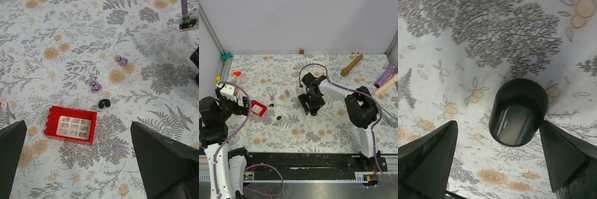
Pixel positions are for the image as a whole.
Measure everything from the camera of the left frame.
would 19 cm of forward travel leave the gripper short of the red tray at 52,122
No

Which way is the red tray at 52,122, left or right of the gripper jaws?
Left

